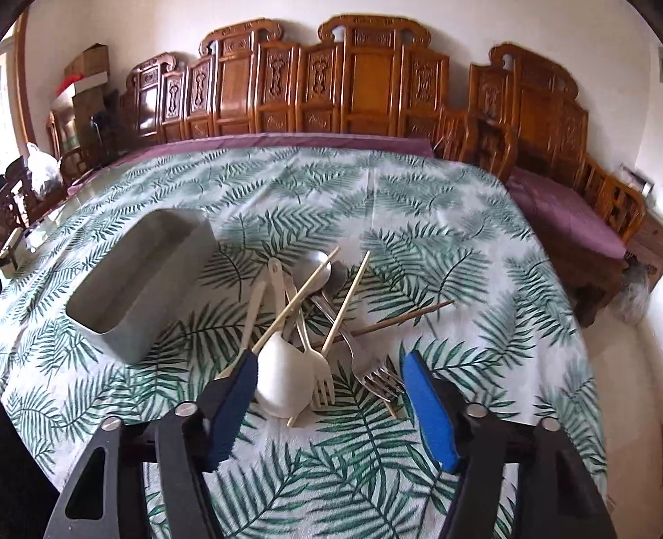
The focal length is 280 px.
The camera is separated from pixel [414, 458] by 16.5 centimetres.
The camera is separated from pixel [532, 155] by 98.7 centimetres.
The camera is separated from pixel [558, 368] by 20.9 centimetres.
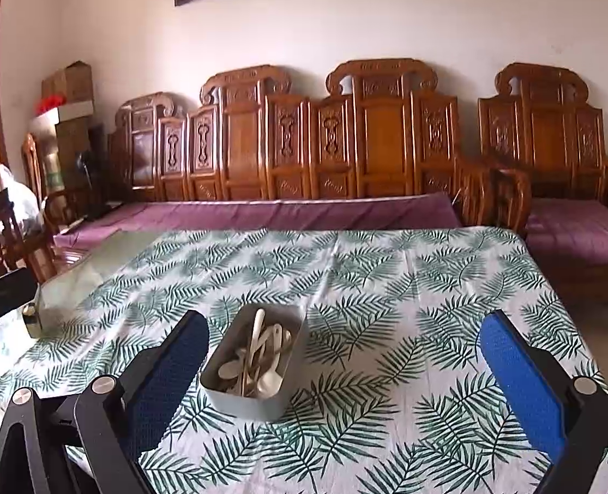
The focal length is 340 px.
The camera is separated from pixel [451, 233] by 86.4 centimetres.
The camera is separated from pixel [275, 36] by 146.2 centimetres.
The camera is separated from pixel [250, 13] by 143.2 centimetres.
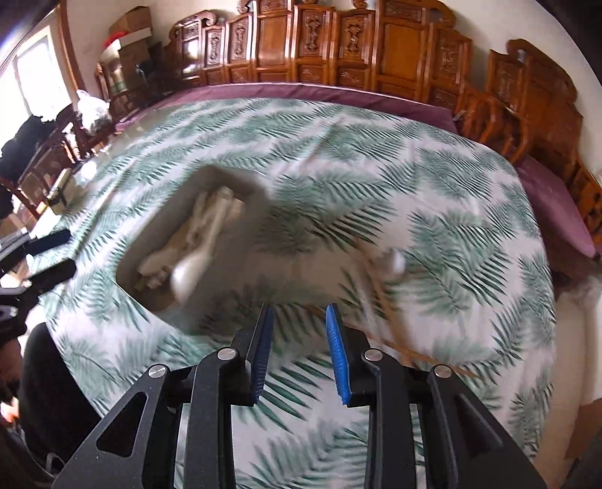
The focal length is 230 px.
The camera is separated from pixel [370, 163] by 37.1 centimetres.
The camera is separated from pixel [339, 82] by 97.2 centimetres.
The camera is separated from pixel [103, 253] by 29.6 centimetres.
